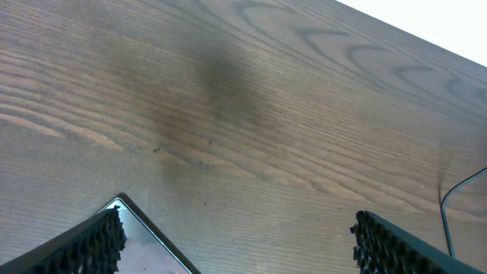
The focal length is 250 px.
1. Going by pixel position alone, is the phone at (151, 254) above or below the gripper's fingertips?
below
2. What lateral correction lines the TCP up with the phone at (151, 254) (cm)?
left 9.9
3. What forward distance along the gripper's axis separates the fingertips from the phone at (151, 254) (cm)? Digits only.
10.7
